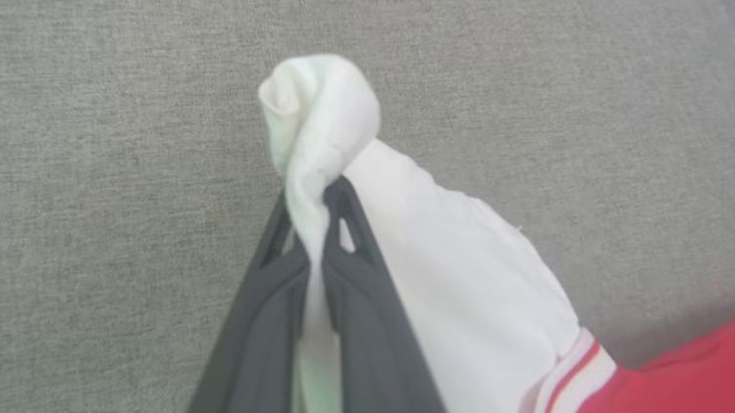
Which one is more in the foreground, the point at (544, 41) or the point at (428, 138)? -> the point at (428, 138)
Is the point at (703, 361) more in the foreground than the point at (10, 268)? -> no
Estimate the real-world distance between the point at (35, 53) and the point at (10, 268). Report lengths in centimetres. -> roughly 7.9 centimetres
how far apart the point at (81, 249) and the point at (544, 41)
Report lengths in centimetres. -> roughly 22.7 centimetres
